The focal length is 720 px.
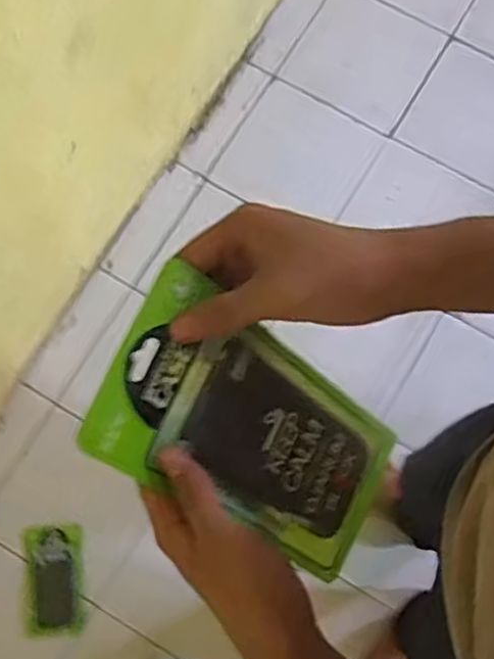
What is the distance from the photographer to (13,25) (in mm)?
971

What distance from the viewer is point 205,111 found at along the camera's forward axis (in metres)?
1.653

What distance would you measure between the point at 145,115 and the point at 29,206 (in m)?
0.310

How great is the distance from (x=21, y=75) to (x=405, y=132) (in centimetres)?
92.1

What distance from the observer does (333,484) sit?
44.5 cm

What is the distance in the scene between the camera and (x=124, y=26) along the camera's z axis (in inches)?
46.66

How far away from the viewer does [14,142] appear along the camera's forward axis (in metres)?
1.091

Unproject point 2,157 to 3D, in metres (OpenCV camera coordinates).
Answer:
(-0.356, -0.241, 1.084)

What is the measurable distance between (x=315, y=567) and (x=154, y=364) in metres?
0.172

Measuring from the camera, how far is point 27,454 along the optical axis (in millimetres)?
1438

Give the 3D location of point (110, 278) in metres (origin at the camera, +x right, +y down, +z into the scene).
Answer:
(-0.283, -0.096, 1.517)

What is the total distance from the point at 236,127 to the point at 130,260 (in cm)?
37.7

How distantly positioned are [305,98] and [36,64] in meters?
0.776

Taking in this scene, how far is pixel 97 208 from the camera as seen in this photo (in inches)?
54.66

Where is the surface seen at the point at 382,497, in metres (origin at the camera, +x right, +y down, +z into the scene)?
(0.247, 0.312, 1.299)

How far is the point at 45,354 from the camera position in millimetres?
1493

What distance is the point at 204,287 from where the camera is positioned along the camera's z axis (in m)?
0.393
